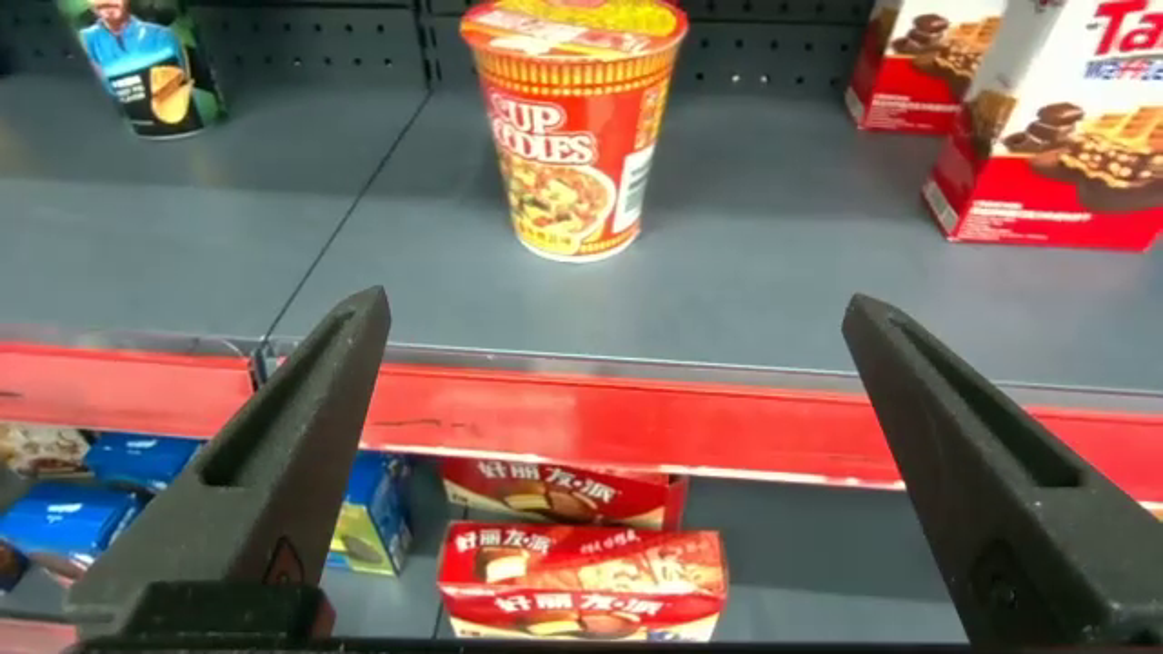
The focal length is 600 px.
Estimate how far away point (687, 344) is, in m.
0.257
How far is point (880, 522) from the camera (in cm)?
64.1
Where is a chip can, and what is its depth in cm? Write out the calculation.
Location: (148, 66)
Opposite edges: (101, 81), (194, 31)
Apparent span = √((194 − 101)² + (81 − 31)²) = 106 px
Physical span ≈ 6.8 cm
Distance = focal length × physical span ÷ apparent span = 600 × 6.8 ÷ 106 = 38.5 cm
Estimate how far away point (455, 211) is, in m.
0.344
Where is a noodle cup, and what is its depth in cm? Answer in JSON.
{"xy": [573, 126], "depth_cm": 24.9}
